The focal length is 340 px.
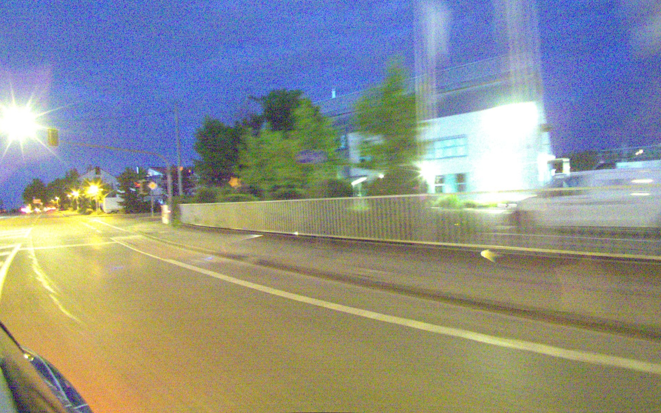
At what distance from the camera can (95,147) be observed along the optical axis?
2195cm

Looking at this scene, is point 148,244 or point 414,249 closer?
point 414,249

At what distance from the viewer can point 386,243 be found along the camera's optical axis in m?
9.19

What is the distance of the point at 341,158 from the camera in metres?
14.6

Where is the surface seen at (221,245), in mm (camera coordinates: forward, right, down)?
(12744, -3867, 1453)

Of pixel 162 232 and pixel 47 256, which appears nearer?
pixel 47 256

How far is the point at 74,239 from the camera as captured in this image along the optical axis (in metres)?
19.0

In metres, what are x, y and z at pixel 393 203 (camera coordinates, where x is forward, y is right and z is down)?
(9.04, 1.80, -0.04)

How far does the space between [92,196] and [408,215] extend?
5812 cm

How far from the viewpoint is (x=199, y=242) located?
46.4 feet

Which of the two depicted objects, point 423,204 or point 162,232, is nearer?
point 423,204

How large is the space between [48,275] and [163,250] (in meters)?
5.29

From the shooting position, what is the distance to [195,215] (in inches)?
783

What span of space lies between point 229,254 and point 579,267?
864cm

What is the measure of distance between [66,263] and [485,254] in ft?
37.1

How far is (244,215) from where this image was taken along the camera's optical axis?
48.6 feet

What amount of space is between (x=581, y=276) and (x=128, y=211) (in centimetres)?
5638

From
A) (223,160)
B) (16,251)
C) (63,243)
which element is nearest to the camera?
(16,251)

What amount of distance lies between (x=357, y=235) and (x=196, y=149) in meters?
21.4

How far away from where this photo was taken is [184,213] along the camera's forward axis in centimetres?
2215

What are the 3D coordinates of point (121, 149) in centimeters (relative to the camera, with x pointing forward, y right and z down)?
(2281, -1358, -358)

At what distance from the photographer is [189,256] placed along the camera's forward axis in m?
11.2

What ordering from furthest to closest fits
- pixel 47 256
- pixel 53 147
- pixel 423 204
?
pixel 53 147 > pixel 47 256 > pixel 423 204
